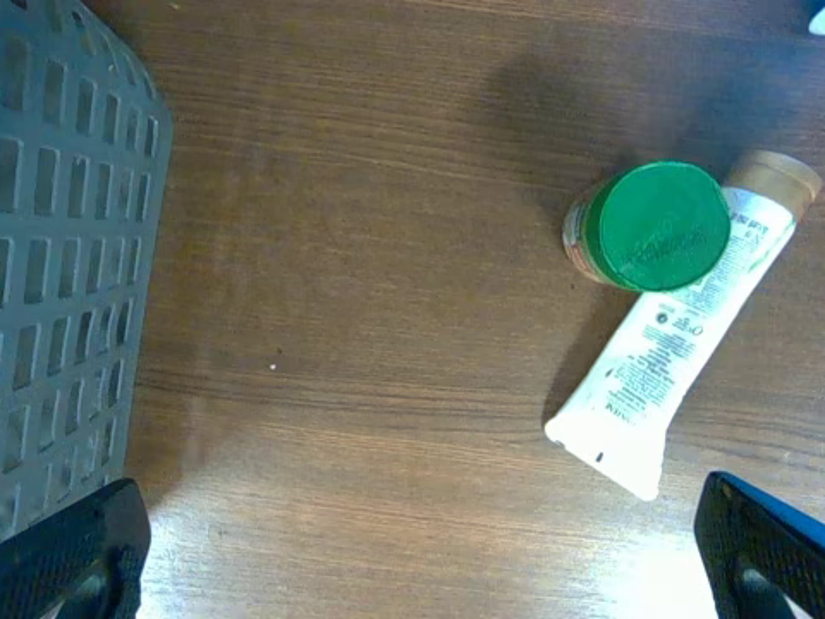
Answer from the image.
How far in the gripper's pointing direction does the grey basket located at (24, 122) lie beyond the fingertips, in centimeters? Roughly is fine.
15
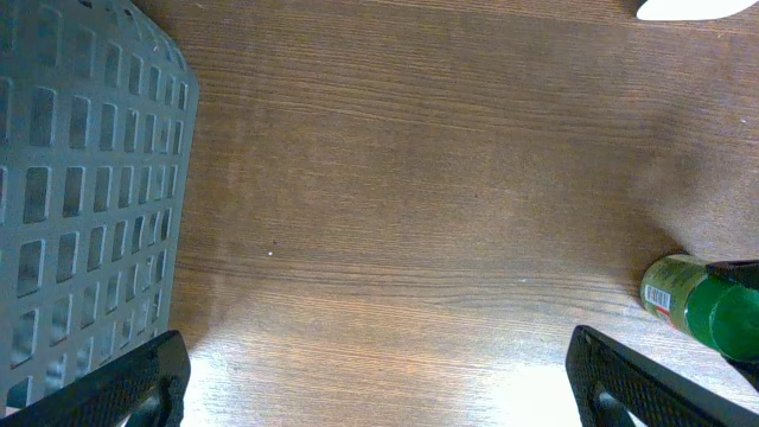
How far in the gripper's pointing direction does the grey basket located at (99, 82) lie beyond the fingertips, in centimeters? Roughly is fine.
15
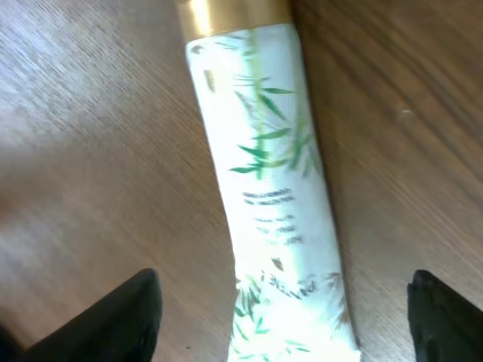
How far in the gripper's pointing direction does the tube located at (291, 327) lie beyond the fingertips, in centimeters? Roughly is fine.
6
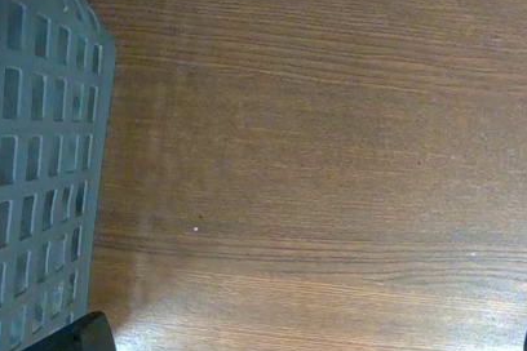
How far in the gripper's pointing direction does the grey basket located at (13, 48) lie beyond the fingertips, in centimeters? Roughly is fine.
16
